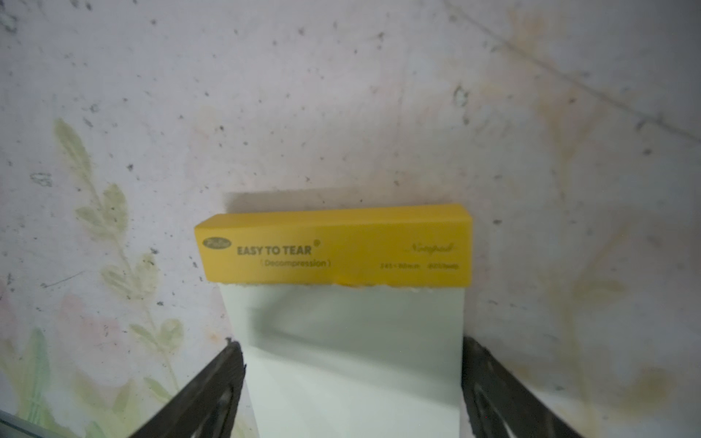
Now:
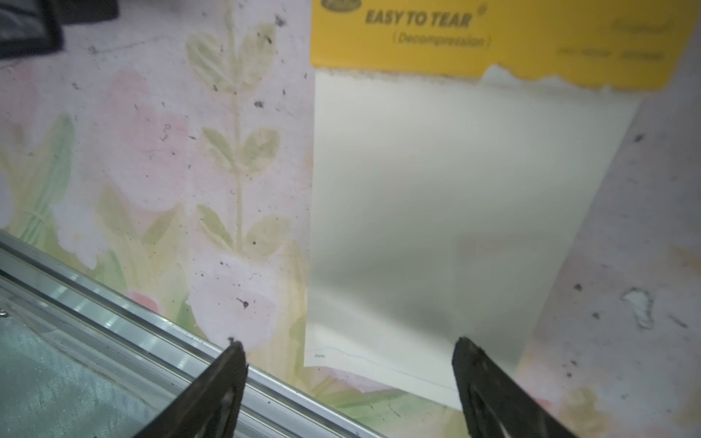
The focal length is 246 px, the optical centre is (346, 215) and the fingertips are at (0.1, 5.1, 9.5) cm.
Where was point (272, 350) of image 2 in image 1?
out of view
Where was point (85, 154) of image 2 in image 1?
[56, 353]
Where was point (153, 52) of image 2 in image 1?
[82, 280]
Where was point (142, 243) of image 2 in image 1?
[114, 412]
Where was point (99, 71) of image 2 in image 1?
[51, 298]
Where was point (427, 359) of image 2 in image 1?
out of view
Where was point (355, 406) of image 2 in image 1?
out of view
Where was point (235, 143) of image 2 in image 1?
[154, 331]
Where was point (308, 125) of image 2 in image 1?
[197, 312]
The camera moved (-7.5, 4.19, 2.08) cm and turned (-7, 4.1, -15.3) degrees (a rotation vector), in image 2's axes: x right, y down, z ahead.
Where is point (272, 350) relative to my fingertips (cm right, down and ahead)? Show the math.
In image 1: out of view, so can't triangulate
Depth: about 15.0 cm
Right of the camera: about -4.5 cm
Down from the camera: about 7.7 cm
From the fingertips = (right, down, depth) - fingertips = (-4.5, 7.7, 15.0) - (0.1, 5.1, 9.5) = (-4.6, 2.6, 5.5) cm
If I closed now, would that point be between the fingertips? no
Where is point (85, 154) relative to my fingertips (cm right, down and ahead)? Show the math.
In image 1: (56, 353)
Lens distortion: small, but non-square pixels can throw off triangulation
Depth: about 13.4 cm
Right of the camera: about -14.3 cm
Down from the camera: about -3.1 cm
From the fingertips = (right, down, depth) - fingertips = (-14.3, -3.1, 13.4) - (0.1, 5.1, 9.5) = (-14.4, -8.2, 3.9) cm
If I closed now, would that point be between the fingertips? no
